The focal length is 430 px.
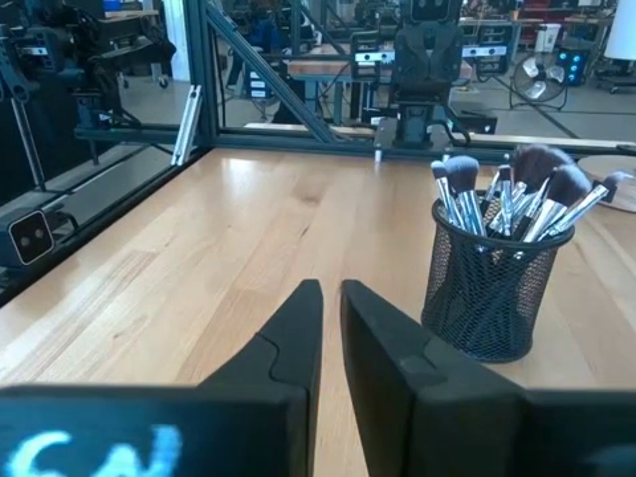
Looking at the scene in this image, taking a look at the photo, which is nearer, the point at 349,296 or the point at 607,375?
the point at 349,296

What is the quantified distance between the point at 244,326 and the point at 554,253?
0.22 m

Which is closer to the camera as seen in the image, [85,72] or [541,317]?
[541,317]

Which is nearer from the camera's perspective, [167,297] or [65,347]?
[65,347]

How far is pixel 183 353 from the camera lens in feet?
0.99

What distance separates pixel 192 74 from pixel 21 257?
0.46m

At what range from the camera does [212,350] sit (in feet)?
1.00

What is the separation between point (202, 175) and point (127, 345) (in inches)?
13.62

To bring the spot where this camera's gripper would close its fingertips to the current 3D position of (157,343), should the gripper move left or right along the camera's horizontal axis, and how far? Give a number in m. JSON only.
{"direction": "left", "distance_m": 0.122}

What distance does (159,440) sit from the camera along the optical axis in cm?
3.5

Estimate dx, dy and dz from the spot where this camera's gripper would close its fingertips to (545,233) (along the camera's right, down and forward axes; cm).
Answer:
(14.7, -2.2, 18.6)

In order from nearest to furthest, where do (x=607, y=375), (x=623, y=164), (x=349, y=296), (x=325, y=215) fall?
(x=349, y=296)
(x=607, y=375)
(x=325, y=215)
(x=623, y=164)

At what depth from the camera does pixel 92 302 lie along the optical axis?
35.1 centimetres

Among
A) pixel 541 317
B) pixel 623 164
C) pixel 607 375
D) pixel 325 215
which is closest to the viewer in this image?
pixel 607 375

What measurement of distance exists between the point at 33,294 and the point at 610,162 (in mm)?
704

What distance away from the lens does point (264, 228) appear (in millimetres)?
463

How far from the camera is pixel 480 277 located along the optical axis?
0.998 feet

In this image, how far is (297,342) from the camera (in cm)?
7.3

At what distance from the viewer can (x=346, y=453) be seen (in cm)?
23.9

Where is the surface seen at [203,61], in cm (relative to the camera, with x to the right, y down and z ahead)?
(-19.3, -29.7, 71.3)

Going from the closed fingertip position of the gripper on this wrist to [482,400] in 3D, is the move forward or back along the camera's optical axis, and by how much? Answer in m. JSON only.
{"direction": "back", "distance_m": 0.062}

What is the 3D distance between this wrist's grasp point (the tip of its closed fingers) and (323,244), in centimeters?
32.5

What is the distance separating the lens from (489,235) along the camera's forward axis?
0.33 metres

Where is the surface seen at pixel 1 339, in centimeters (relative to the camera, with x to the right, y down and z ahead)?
(-24.2, 7.8, 31.3)

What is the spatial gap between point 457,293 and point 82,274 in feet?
1.08

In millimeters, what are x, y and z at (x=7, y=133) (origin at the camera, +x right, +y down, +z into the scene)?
(-1521, -516, 1999)

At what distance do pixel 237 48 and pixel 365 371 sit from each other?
0.71 m
